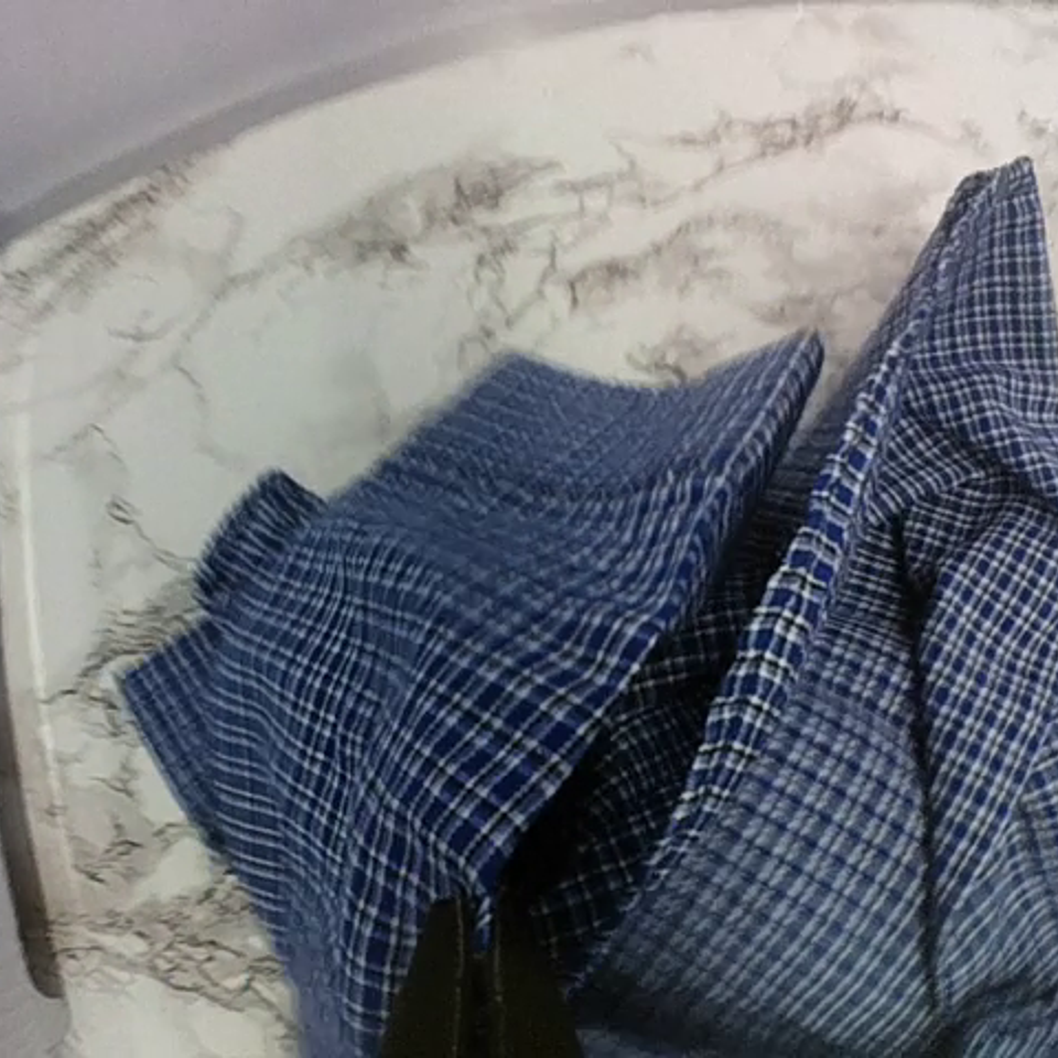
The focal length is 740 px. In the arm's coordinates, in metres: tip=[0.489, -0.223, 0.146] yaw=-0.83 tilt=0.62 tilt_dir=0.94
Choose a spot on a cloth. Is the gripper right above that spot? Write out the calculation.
Cloth: at (801, 732)
Going straight down, the gripper lands at: (540, 792)
Gap right in the image ≈ 0.075 m
Gap up in the image ≈ 0.015 m
Image right, in the arm's axes = (cos(yaw), sin(yaw)) = (cos(-0.83), sin(-0.83)) = (0.675, -0.738)
Image up, in the arm's axes = (-sin(yaw), cos(yaw)) = (0.738, 0.675)
Move = gap right × image right + gap up × image up = 0.075 × (0.675, -0.738) + 0.015 × (0.738, 0.675) = (0.062, -0.045) m
Target = tip + move = (0.489, -0.223) + (0.062, -0.045) = (0.551, -0.268) m
Length of the move = √(0.062² + (-0.045)²) = 0.077 m
Lined up (within 0.02 m)? 0.077 ≥ 0.02, so no
